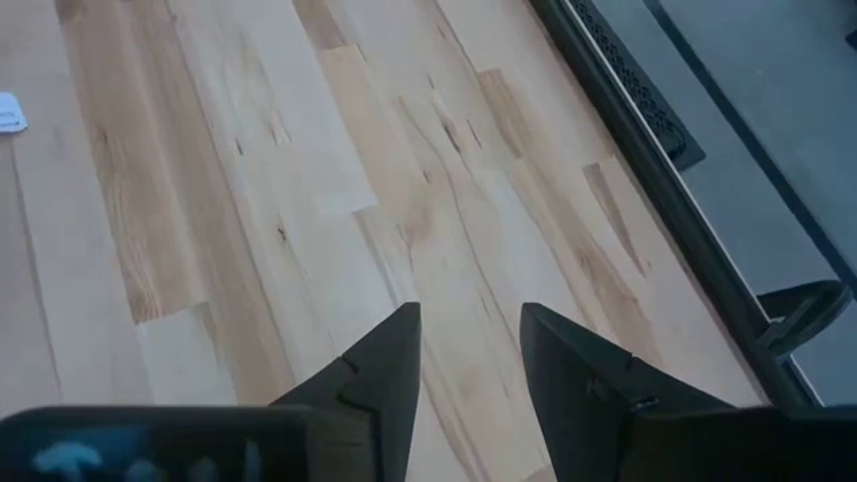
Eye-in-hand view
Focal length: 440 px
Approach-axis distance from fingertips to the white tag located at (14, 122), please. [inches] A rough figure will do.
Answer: 8 inches
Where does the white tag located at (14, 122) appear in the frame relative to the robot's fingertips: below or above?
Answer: Above
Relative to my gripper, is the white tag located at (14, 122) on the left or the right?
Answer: Left
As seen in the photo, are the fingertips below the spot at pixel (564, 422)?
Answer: No
